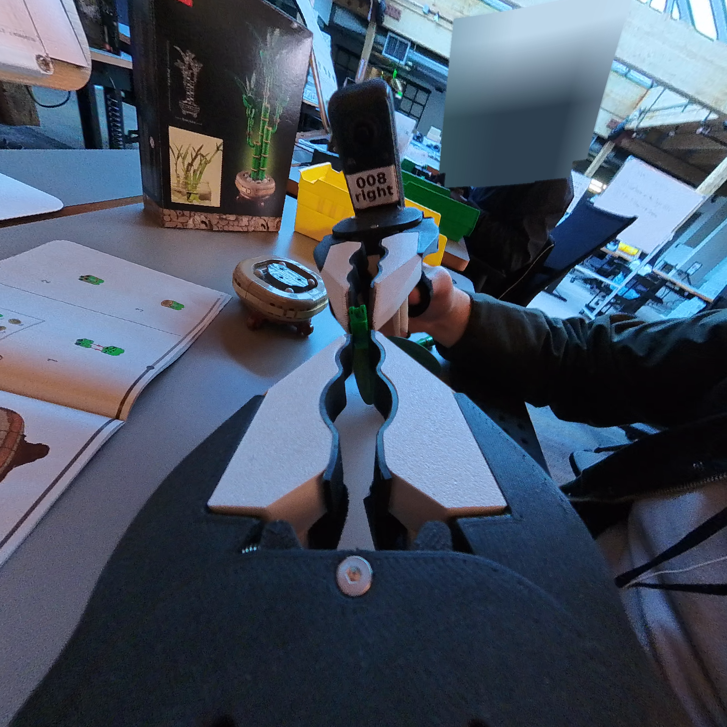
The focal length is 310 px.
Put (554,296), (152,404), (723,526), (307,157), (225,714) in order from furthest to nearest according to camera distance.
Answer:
(554,296), (307,157), (723,526), (152,404), (225,714)

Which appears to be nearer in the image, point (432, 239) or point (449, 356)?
point (432, 239)

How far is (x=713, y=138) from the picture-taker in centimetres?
454.5

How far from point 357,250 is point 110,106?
2.532 meters

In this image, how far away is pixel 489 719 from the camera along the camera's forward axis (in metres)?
0.037

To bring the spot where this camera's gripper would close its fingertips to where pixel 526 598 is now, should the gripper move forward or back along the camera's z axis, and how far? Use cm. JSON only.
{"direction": "back", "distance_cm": 10.5}

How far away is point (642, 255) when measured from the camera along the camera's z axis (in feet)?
12.563

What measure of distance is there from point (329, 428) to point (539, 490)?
0.169ft

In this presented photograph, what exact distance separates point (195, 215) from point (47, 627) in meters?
0.456

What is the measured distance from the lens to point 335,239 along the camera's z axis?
0.785 ft

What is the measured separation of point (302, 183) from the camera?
1.725ft

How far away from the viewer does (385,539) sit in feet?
0.684

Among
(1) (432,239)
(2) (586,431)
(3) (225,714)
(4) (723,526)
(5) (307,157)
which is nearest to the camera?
(3) (225,714)

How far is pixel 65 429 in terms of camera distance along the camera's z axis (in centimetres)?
18.7

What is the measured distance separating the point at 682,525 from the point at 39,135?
3.435 m

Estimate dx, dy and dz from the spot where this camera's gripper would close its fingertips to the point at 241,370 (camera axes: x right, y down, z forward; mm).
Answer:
(-111, 20, 126)

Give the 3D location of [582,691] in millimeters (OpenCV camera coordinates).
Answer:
(28, 42, 39)

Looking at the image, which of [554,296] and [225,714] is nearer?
[225,714]

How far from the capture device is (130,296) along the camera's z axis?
29.8 cm

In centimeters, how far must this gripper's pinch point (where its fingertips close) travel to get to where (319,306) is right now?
18.6

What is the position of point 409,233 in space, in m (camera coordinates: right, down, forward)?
(0.033, -0.093, 0.217)

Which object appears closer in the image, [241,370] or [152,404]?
[152,404]

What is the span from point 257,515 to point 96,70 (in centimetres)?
234.0

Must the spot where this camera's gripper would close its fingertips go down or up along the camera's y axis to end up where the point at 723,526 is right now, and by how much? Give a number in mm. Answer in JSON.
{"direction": "down", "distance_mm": 148}

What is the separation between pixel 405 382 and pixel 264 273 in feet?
0.903

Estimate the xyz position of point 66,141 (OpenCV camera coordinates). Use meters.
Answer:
(-2.056, -1.540, 2.111)

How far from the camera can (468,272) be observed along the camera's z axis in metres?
1.066
